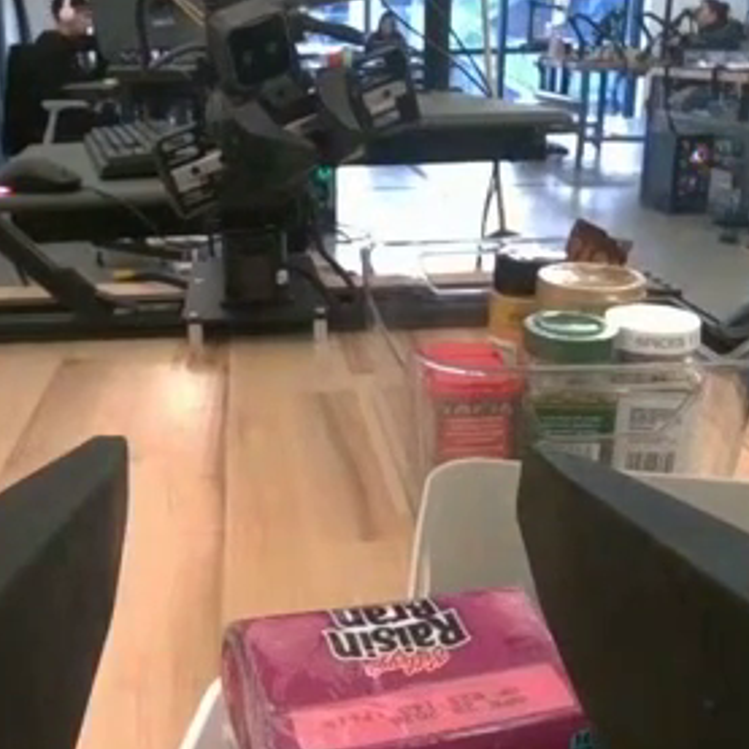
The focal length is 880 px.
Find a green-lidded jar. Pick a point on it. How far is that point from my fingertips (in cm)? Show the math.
Where the fingertips would meet: pixel (343, 472), depth ≈ 10.9 cm
Green-lidded jar: pixel (569, 339), depth ≈ 40.5 cm
Forward = object depth − fingertip depth = 40.5 − 10.9 = 29.6 cm
Right of the fingertips ≈ 13.3 cm
Down from the fingertips ≈ -1.1 cm
Distance = √(forward² + right² + down²) = √(29.6² + 13.3² + (-1.1)²) = 32.5 cm
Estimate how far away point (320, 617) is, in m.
0.191
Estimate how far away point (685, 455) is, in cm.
41.9
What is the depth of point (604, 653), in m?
0.085
